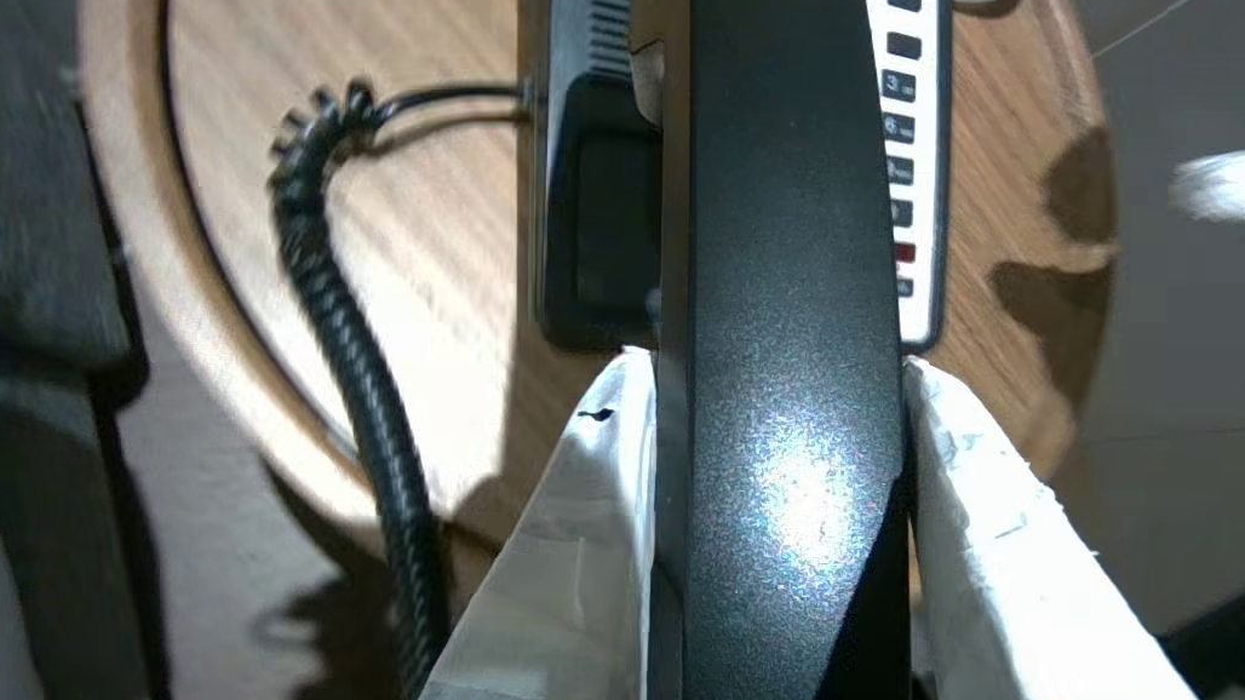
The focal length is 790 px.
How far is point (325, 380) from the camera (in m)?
0.232
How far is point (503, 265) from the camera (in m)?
0.261
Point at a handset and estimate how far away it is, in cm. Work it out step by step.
Position in the image: (780, 277)
Edge pixels: (657, 398), (900, 394)
Apparent size = √((900 - 657)² + (398 - 394)²) = 243 px
Real size ≈ 3.7 cm
Distance from the camera = focal length · real size / apparent size = 790 · 3.7 / 243 = 12.0 cm
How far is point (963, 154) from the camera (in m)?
0.352
